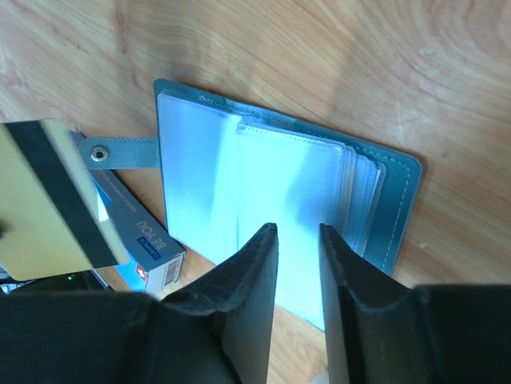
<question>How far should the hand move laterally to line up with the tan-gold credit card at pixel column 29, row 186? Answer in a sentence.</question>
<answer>Taken left-right from the claw, the tan-gold credit card at pixel column 29, row 186 is located 4.1 inches left.</answer>
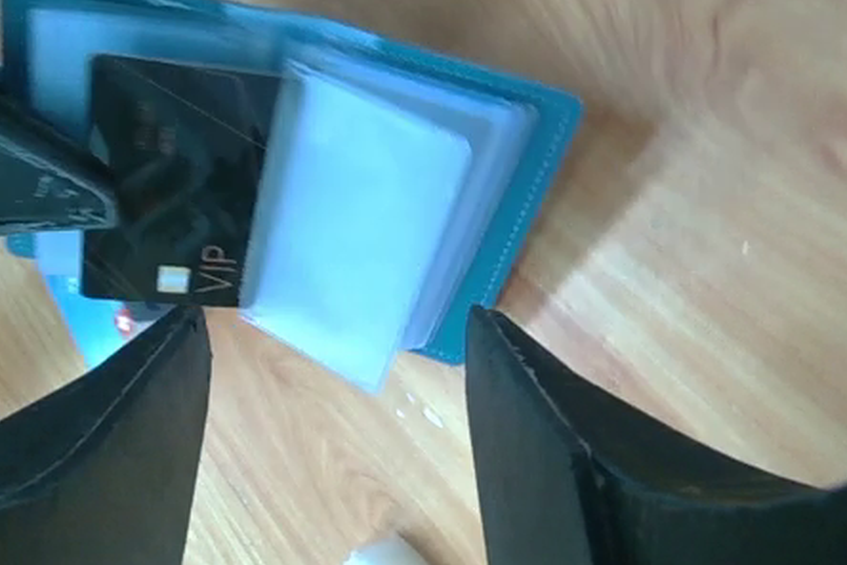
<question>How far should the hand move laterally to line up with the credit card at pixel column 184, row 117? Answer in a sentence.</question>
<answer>Taken left-right from the claw, the credit card at pixel column 184, row 117 is located 1.4 inches left.</answer>
